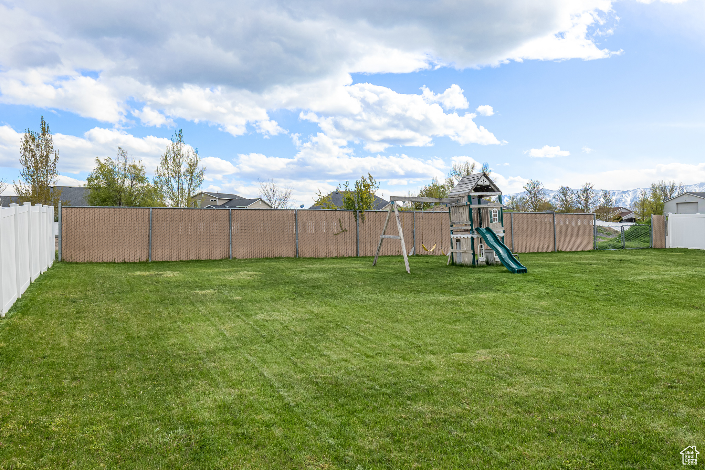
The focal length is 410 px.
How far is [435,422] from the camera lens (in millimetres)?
2902

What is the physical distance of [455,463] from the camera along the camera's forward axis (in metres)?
2.41

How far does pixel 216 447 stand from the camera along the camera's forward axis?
261 centimetres

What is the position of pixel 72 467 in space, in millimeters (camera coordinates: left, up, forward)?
(1631, -1357, 2418)

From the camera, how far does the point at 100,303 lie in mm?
6855

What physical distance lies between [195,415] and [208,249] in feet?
41.9

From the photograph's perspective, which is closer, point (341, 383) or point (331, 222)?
point (341, 383)

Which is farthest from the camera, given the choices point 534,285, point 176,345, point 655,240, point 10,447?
point 655,240

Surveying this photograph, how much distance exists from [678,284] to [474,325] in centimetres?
589

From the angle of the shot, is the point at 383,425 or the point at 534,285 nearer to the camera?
the point at 383,425

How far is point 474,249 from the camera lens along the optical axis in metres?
12.5

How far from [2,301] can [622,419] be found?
7.30m

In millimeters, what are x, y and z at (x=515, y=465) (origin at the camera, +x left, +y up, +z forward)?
(-942, -1329, 2396)

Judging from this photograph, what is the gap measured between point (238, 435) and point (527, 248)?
19.8 metres

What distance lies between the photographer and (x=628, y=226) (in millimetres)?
36906

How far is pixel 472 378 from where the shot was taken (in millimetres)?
3709

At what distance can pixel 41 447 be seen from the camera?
2.64 m

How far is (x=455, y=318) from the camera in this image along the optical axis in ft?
19.8

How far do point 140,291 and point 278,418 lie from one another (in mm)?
6144

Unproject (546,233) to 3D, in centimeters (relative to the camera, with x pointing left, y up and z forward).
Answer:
(-969, 5, 2069)

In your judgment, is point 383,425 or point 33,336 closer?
point 383,425

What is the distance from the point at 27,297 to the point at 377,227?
12.7 meters

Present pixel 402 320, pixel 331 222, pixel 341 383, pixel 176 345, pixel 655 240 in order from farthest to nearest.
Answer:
pixel 655 240 > pixel 331 222 > pixel 402 320 > pixel 176 345 > pixel 341 383
